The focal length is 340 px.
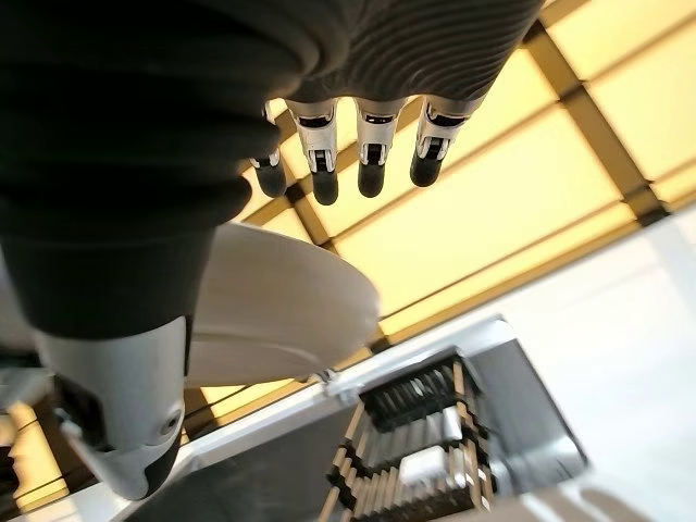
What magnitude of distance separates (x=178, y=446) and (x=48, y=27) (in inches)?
4.81

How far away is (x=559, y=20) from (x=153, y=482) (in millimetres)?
1048

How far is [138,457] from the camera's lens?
101mm

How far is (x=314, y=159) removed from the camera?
0.607 ft

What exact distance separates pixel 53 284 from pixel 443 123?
0.426 feet

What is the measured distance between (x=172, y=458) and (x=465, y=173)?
873mm

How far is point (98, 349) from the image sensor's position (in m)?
0.075

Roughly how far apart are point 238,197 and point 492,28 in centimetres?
6.6

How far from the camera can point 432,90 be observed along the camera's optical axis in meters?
0.098

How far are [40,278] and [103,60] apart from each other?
0.040 metres

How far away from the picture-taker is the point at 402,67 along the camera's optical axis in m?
0.085

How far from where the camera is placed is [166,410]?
96 mm

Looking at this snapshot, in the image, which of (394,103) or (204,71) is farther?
(394,103)

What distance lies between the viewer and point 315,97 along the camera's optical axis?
108mm

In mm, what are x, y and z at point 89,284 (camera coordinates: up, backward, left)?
(-2, -64, 45)

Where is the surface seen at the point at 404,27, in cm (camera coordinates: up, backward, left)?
(5.2, -7.2, -1.5)

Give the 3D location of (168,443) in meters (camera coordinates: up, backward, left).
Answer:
(-0.052, -0.108, 0.051)

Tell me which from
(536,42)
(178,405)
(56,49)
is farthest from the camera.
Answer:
(536,42)

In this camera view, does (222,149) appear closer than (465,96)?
Yes

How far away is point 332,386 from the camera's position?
35.70 inches

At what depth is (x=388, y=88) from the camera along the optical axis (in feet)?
0.310

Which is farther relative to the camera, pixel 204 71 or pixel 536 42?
pixel 536 42

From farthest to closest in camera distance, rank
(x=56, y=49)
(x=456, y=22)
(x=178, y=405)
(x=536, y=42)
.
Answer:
(x=536, y=42)
(x=178, y=405)
(x=456, y=22)
(x=56, y=49)
